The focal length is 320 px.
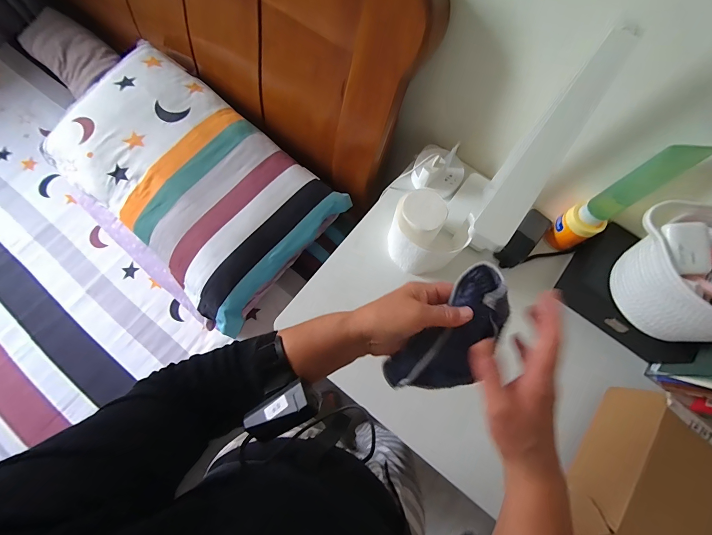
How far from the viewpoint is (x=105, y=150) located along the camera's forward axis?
78.8 cm

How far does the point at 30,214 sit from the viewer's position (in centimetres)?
93.4

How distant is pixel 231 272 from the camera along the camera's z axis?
2.313ft

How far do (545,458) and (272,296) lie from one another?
2.539 ft

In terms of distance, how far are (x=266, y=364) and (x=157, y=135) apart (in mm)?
760

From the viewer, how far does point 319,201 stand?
2.556 ft

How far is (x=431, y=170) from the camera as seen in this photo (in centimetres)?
68.2

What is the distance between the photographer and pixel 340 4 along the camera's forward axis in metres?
0.592

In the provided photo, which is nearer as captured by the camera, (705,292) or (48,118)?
(705,292)

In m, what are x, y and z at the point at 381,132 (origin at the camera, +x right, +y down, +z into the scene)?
(0.056, -0.292, 0.683)

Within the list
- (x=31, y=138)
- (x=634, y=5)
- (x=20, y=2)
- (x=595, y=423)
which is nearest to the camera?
(x=634, y=5)

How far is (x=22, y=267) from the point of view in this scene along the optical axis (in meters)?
0.981

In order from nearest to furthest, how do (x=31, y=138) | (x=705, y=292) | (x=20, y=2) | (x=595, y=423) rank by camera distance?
(x=705, y=292) → (x=595, y=423) → (x=31, y=138) → (x=20, y=2)

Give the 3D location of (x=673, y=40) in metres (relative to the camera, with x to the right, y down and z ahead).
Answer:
(0.430, -0.306, 0.426)

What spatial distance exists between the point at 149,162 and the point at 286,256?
418 mm

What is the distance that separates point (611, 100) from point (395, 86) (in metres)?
0.353

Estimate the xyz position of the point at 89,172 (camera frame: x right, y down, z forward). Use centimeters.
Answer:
(-67.0, -23.8, 79.1)

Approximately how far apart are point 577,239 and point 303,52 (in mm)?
726

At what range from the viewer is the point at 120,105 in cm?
79.6

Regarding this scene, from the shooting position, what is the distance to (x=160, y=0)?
0.834 metres

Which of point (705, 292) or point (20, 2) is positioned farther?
point (20, 2)

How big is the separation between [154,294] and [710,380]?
4.176 feet

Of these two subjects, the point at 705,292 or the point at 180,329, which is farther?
the point at 180,329
